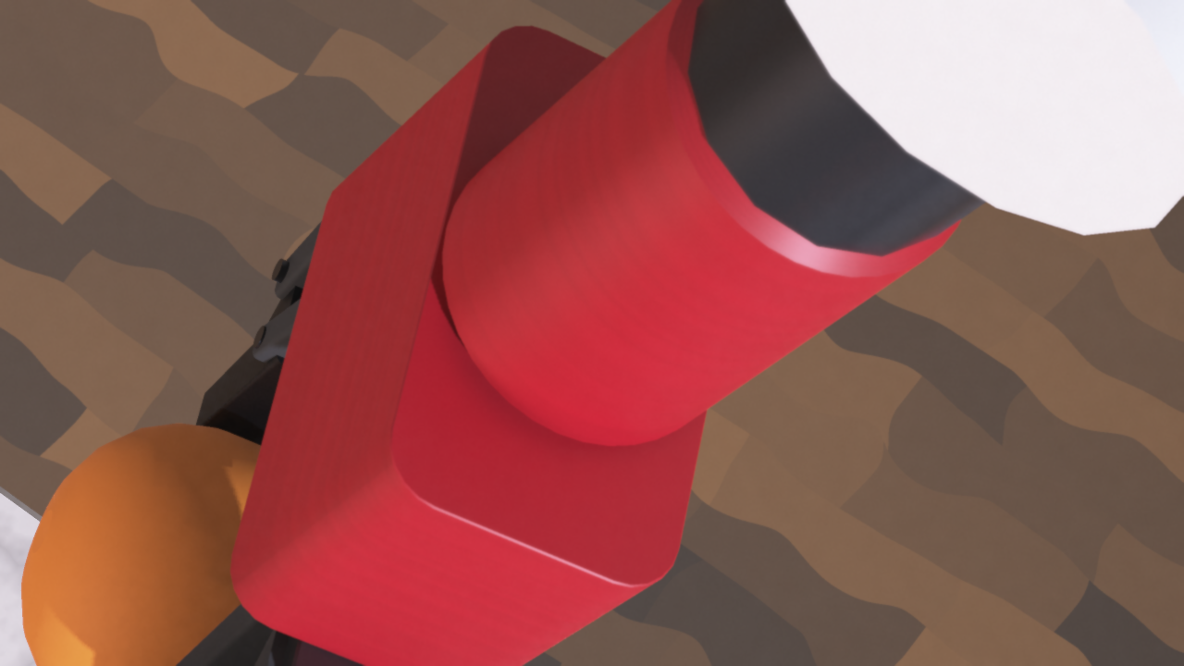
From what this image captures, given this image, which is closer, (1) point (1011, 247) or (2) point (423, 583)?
(2) point (423, 583)

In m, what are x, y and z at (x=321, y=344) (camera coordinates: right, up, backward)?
(-0.045, -0.002, -0.600)

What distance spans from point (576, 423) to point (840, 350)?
1426mm

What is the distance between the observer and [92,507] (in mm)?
678

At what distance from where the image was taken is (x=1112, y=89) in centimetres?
42.8

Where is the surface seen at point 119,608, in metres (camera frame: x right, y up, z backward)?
(-0.087, -0.051, -0.669)

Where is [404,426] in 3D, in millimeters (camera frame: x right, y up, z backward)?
(-28, -14, -549)

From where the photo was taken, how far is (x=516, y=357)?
0.548 m

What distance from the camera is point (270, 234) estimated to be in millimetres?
2007

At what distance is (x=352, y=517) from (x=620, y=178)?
0.080 metres

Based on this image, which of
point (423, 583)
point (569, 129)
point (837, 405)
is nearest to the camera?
point (569, 129)

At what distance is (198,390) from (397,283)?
1.396 metres

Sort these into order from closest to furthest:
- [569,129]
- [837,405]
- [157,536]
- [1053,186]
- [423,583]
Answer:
1. [1053,186]
2. [569,129]
3. [423,583]
4. [157,536]
5. [837,405]

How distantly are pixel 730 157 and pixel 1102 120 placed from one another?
0.242ft

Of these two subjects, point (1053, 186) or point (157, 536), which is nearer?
point (1053, 186)

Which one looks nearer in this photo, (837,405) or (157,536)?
(157,536)

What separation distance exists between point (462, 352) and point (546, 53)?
0.058 m

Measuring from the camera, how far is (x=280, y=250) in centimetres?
200.2

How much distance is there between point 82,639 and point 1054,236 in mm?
1387

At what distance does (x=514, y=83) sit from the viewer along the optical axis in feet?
1.910

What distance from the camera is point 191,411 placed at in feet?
6.405

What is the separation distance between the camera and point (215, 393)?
0.709 m

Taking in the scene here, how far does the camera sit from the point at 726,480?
1.935 metres
